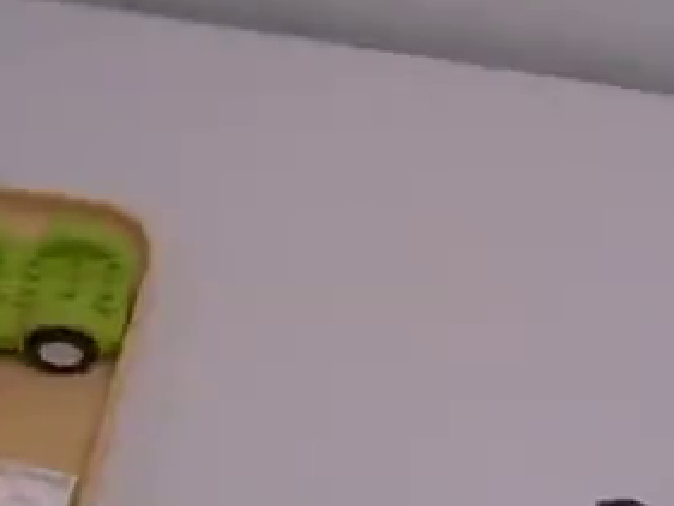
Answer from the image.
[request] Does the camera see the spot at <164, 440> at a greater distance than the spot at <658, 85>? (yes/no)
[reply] no
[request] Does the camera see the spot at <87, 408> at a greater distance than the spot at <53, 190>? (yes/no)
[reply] no
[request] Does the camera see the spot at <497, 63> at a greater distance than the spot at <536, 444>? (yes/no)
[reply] yes
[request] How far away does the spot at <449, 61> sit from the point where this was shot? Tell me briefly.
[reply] The spot at <449, 61> sits about 58.8 cm away.
